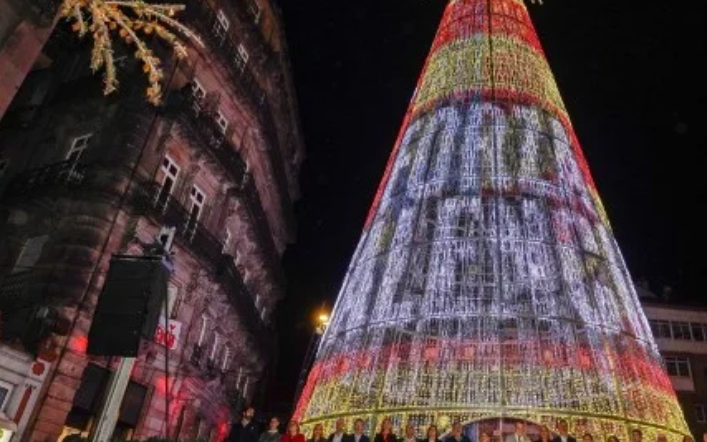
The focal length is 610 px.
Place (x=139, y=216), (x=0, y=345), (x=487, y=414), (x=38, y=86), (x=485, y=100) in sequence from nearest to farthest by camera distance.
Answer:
(x=487, y=414) < (x=485, y=100) < (x=0, y=345) < (x=139, y=216) < (x=38, y=86)

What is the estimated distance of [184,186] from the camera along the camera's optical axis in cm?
2437

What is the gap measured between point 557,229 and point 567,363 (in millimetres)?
2367

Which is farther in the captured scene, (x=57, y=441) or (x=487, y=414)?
(x=57, y=441)

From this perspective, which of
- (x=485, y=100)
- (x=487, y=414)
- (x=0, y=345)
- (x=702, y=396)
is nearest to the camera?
(x=487, y=414)

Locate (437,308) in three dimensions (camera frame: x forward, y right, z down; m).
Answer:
(10.58, 1.51, 1.49)

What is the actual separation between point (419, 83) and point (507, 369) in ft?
23.4

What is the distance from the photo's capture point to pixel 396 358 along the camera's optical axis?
413 inches

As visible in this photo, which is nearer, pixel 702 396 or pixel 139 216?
pixel 139 216

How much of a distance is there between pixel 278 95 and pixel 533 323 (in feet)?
82.3

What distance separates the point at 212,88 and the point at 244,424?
1747 centimetres

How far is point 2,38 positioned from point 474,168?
13602mm

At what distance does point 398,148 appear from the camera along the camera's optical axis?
13.4 metres

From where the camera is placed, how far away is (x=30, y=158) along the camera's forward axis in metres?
24.1

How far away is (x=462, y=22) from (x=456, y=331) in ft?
25.2

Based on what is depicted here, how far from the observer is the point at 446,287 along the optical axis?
10.7 metres

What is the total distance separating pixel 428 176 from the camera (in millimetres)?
11956

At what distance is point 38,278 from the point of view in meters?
20.3

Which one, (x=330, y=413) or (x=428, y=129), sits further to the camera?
(x=428, y=129)

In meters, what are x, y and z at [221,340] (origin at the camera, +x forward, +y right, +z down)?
(27.64, -5.29, 4.87)

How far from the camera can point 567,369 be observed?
9724 millimetres

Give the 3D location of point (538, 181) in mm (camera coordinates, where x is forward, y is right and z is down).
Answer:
(11273, 3593, -758)

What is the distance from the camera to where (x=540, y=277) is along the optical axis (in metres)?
10.4
